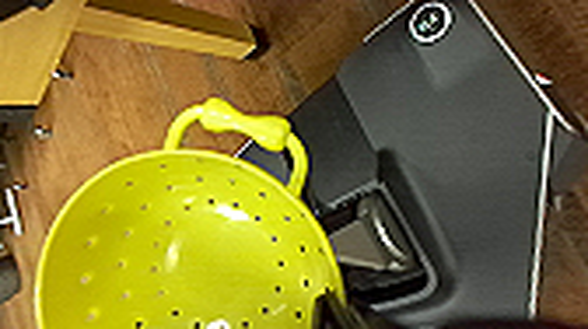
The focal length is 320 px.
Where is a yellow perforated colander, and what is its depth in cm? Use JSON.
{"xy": [187, 246], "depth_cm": 14.9}
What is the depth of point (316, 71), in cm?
91.0
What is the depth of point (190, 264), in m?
0.147
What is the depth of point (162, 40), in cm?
77.1
